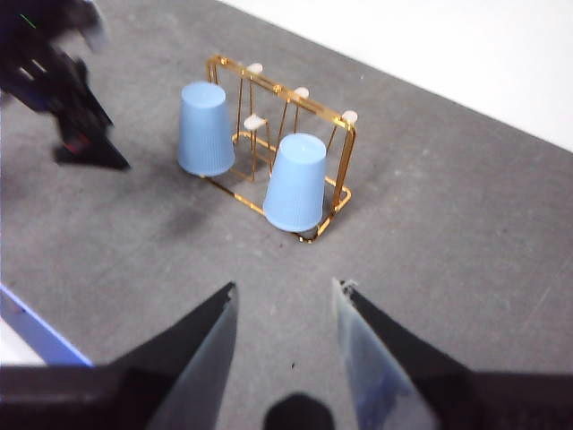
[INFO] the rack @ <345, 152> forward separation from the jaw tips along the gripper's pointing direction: 37.8 centimeters.
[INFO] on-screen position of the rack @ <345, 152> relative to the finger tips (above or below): Above.
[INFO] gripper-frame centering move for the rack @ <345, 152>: 6.5 centimeters right, then 3.8 centimeters down.
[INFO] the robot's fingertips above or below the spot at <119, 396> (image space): Above.
